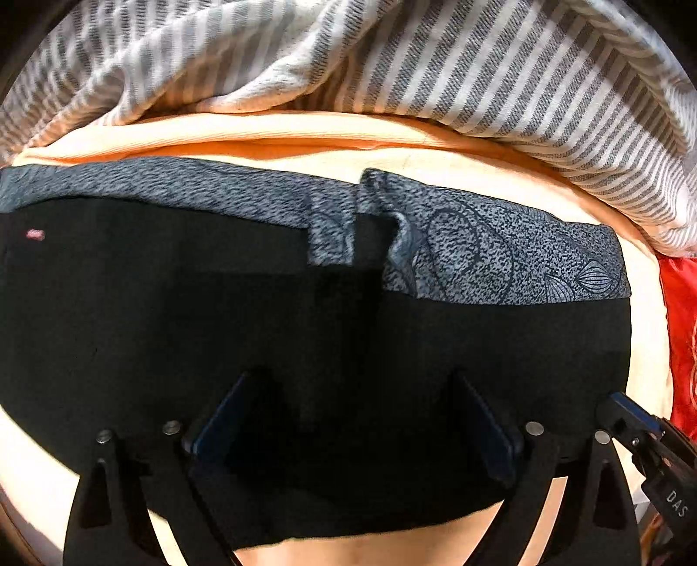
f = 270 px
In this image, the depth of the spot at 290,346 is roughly one hundred eleven millimetres.
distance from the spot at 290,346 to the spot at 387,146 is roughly one hundred thirty-seven millimetres
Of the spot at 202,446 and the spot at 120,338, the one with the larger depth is the spot at 120,338.
